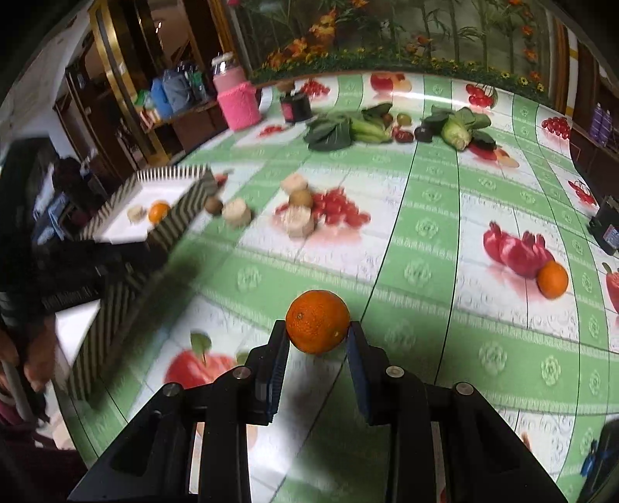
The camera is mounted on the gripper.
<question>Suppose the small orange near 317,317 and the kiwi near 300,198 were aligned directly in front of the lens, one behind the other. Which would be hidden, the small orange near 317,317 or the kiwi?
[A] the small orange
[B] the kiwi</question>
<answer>[B]</answer>
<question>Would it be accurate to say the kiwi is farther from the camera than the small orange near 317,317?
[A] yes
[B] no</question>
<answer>[A]</answer>
